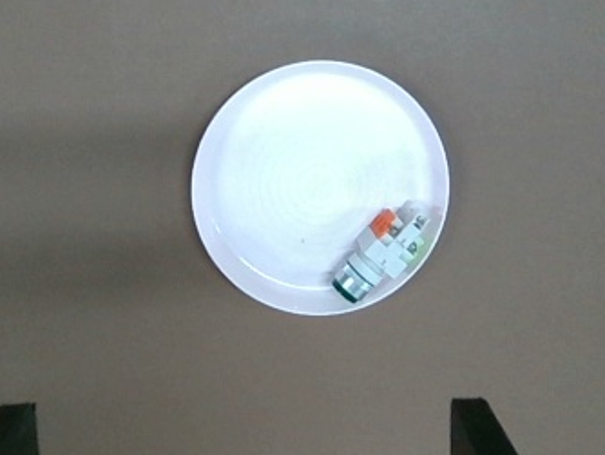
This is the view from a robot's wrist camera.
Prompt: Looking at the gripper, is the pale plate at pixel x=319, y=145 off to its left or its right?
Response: Right.

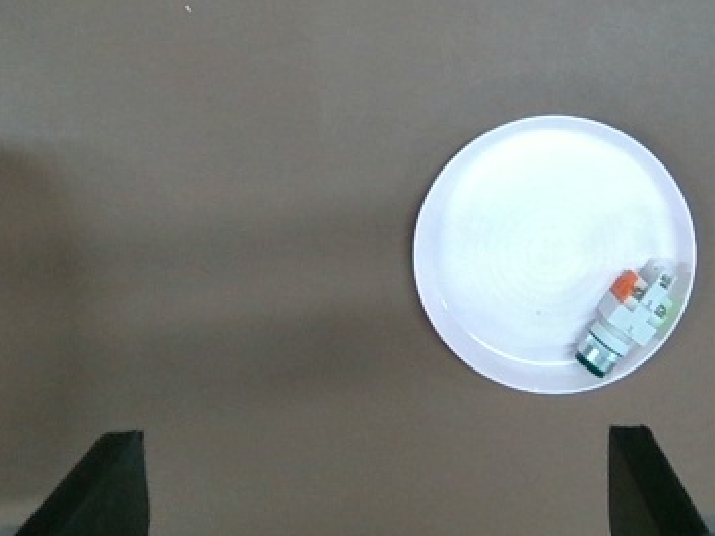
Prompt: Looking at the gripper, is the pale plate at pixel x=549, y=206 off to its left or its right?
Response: Right.

